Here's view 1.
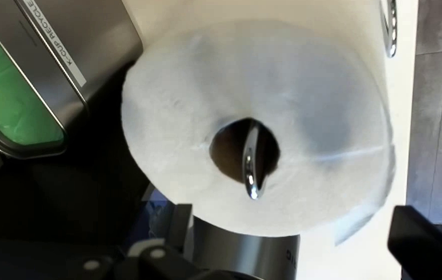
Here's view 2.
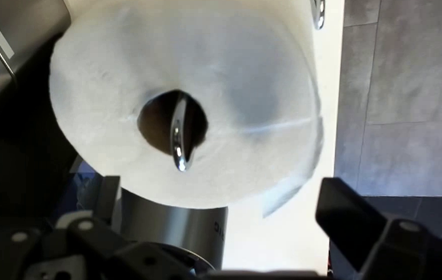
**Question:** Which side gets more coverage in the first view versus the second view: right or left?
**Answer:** left

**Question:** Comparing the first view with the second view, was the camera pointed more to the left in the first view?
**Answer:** yes

